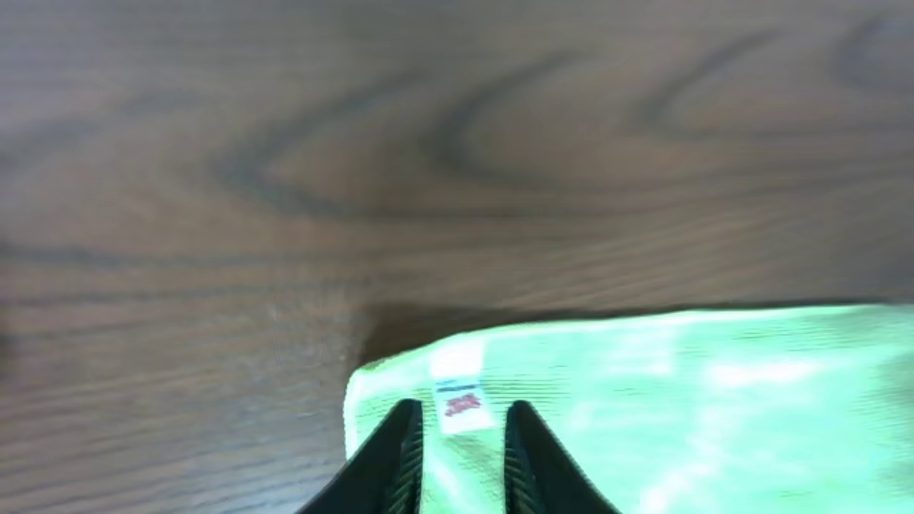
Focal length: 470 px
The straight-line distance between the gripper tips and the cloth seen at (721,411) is 18.0 centimeters.
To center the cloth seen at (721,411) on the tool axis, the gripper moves 12.4 centimeters right and 9.0 centimeters down.
